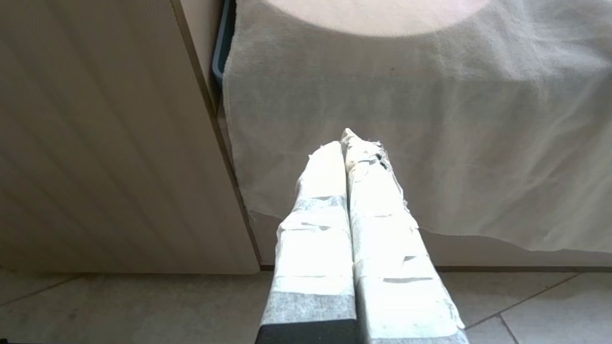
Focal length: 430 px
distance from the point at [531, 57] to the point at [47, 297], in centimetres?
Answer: ~77.4 centimetres
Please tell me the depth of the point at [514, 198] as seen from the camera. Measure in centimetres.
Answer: ~45.0 centimetres
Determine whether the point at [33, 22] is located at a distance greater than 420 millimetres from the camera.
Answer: no
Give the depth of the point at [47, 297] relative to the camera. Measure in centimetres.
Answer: ~70.4 centimetres
